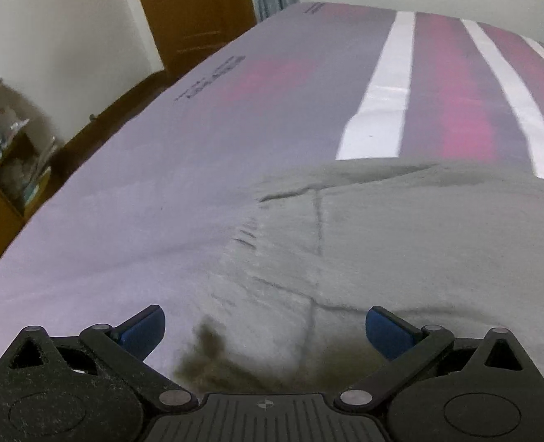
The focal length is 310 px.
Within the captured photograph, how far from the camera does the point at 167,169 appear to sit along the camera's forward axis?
30.6 centimetres

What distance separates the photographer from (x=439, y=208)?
217mm

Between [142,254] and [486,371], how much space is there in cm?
23.8

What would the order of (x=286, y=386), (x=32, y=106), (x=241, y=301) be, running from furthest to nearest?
1. (x=32, y=106)
2. (x=241, y=301)
3. (x=286, y=386)

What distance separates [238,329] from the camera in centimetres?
18.1

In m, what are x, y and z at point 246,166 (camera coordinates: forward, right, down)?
(0.285, -0.023, -0.051)

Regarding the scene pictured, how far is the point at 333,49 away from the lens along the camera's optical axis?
0.485 metres

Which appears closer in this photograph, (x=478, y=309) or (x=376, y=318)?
(x=376, y=318)

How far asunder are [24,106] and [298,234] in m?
1.768

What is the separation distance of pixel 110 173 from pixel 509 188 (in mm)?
418

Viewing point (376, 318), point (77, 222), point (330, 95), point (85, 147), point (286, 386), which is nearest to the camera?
point (376, 318)

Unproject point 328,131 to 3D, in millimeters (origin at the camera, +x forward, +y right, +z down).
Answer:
(305, 58, -92)

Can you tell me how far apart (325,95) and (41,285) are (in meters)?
0.383

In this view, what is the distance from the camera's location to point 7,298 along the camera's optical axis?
0.227 metres

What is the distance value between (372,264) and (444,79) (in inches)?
13.90

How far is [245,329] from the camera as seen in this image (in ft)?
0.591

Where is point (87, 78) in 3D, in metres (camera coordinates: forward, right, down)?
(1.537, -1.144, -0.910)

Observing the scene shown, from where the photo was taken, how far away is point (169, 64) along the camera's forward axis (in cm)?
199.6

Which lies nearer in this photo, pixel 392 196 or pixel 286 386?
pixel 286 386

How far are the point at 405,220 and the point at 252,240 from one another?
115mm

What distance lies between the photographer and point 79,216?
286mm

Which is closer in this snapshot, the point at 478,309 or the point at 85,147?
the point at 478,309

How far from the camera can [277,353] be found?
16.8cm
